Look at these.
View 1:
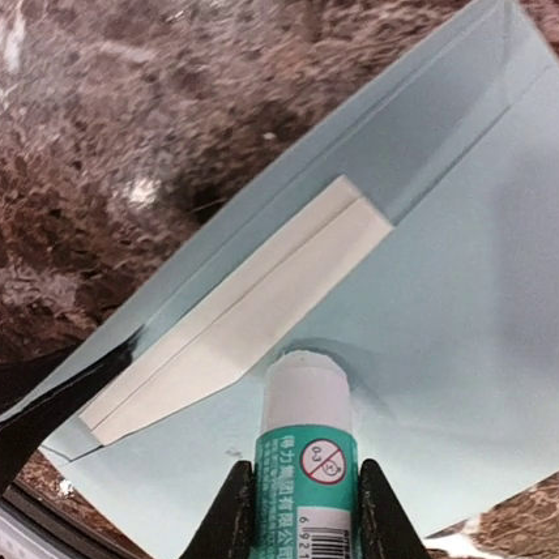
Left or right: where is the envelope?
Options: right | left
right
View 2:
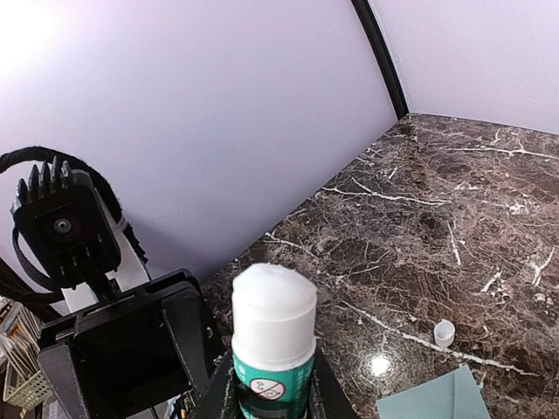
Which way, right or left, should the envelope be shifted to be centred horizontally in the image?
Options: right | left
left
